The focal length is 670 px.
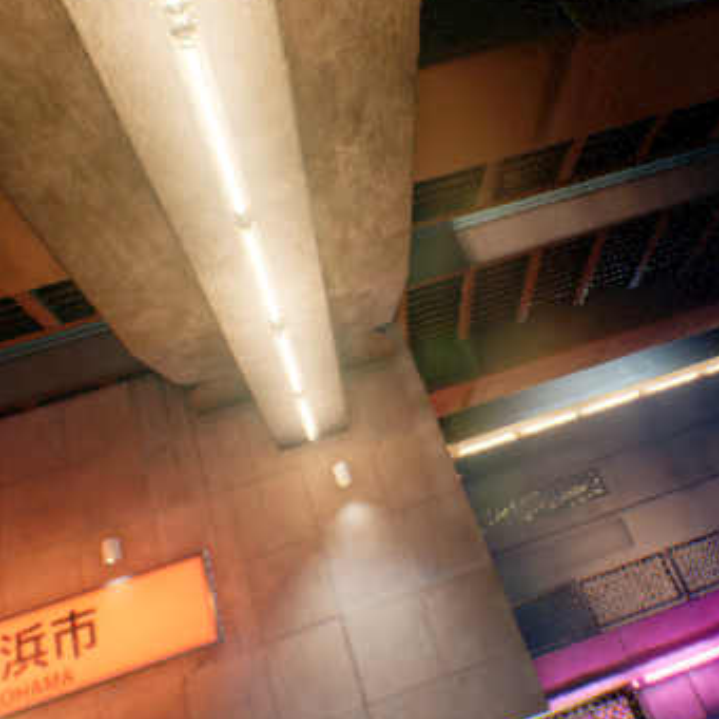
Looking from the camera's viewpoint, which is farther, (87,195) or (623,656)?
(623,656)

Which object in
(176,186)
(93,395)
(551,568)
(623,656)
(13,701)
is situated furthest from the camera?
(551,568)

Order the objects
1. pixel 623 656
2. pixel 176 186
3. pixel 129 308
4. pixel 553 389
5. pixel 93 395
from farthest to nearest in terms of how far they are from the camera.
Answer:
pixel 553 389, pixel 623 656, pixel 93 395, pixel 129 308, pixel 176 186

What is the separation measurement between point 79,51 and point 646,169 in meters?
15.0

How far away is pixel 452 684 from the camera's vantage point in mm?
12239

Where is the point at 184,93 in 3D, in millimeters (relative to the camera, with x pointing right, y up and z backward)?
(-1469, 2247, -5574)

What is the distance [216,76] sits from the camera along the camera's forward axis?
5520 millimetres

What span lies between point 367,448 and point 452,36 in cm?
831

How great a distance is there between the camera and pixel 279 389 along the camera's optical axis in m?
11.4

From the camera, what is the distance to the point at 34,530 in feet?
44.9

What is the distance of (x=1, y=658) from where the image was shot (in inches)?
495

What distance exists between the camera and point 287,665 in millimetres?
12479

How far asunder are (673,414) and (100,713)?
36.3m

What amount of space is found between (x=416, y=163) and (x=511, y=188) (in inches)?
195

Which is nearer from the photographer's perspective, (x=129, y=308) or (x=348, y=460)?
(x=129, y=308)

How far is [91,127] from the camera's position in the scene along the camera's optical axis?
6.34 m

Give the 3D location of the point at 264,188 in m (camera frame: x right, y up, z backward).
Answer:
(-0.98, 1.79, -6.91)

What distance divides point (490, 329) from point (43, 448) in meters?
11.6

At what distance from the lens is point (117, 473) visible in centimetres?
1410

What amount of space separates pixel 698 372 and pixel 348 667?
61.4 ft

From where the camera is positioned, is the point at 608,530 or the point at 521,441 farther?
the point at 521,441

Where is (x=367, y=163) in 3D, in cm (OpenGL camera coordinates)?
(11, 238, -799)

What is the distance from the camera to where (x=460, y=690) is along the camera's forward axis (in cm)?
1219
